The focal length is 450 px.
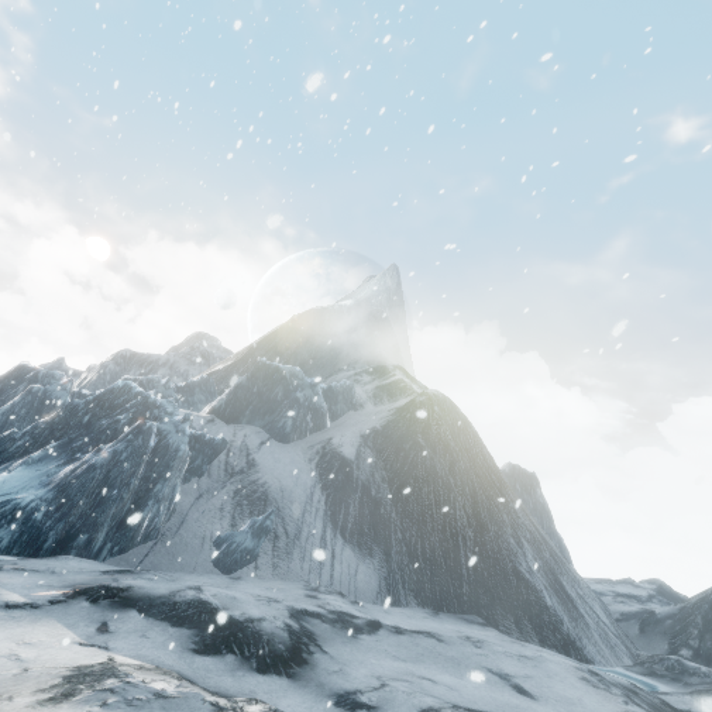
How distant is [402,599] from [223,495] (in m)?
7.55

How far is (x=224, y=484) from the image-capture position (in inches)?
720

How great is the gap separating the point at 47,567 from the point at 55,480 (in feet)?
15.1

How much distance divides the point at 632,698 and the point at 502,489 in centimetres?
1315

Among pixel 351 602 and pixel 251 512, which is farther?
pixel 251 512

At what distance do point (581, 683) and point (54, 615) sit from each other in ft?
35.8

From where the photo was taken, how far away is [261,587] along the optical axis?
13.2 m

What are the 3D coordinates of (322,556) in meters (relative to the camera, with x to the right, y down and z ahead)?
(-1.17, 6.94, 15.98)

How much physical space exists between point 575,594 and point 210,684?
62.8ft

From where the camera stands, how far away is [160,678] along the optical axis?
5.35 meters

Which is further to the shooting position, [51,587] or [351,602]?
[351,602]

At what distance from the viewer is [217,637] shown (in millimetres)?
7804

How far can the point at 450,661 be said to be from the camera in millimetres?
10565

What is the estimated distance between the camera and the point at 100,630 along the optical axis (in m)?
7.36

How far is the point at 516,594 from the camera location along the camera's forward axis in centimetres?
1771

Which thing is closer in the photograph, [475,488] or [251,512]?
[251,512]

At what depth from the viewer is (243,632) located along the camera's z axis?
8.07m

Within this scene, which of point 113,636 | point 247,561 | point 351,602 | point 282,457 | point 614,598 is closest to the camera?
point 113,636

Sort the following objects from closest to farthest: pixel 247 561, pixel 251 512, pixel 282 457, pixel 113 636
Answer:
pixel 113 636 → pixel 247 561 → pixel 251 512 → pixel 282 457

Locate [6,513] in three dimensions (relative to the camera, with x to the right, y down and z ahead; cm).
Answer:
(-953, 433, 1254)

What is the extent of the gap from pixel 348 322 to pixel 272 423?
25.5 m

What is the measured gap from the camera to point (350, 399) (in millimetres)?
28636

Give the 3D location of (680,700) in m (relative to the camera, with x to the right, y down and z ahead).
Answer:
(8.78, 9.33, 12.77)
